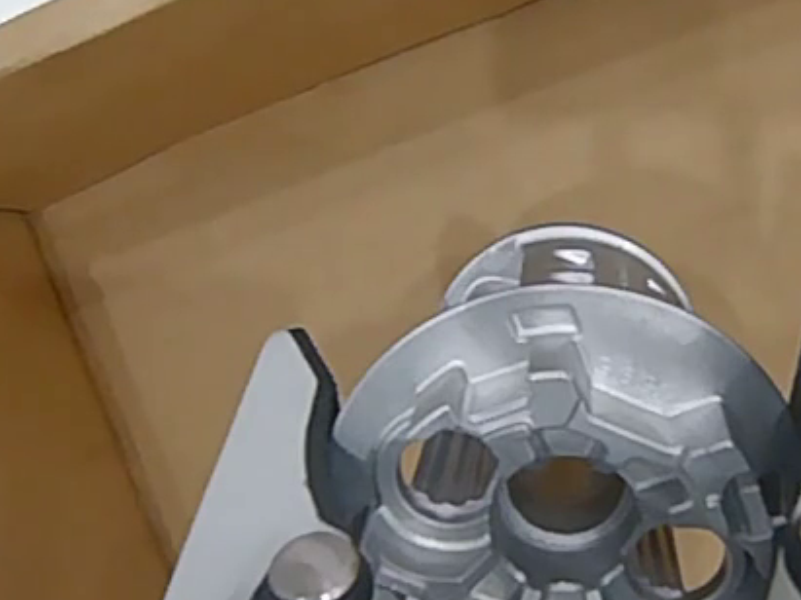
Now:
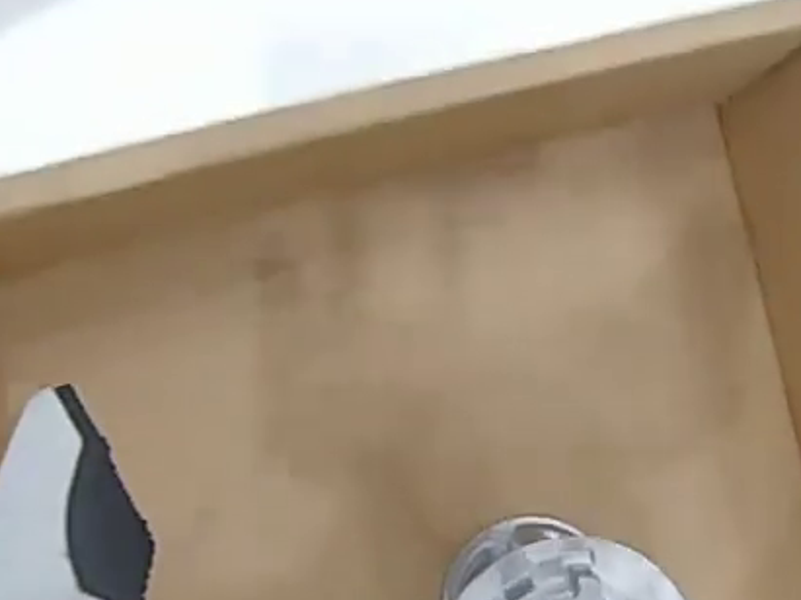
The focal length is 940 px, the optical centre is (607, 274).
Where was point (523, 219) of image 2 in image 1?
[662, 63]
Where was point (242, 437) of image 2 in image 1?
[356, 349]
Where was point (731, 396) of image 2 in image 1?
out of view
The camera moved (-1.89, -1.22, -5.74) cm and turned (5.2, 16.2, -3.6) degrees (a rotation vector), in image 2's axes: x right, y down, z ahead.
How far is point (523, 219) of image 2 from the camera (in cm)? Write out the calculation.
Match in image 1: (662, 63)
Lens distortion: small
With the camera's turn undone = (662, 63) rotated by (-5.2, -16.2, 3.6) degrees = (405, 143)
Disparity in x = 405 - 523 = -118 px
Pixels from centre = 405 - 607 = -202 px
Depth = (focal length * move right - pixels from centre * move ahead) / disparity = (940 * (-1.89) - (-202) * (-5.74)) / (-118) = (-1776.6 - 1159.48) / (-118) = -2936.08 / (-118) = 24.9 cm
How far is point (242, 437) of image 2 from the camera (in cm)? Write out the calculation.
Match in image 1: (356, 349)
Lens distortion: small
With the camera's turn undone = (356, 349) rotated by (-5.2, -16.2, 3.6) degrees = (26, 424)
Disparity in x = 26 - 242 = -216 px
Pixels from centre = 26 - 607 = -581 px
Depth = (focal length * move right - pixels from centre * move ahead) / disparity = (940 * (-1.89) - (-581) * (-5.74)) / (-216) = (-1776.6 - 3334.94) / (-216) = -5111.54 / (-216) = 23.7 cm
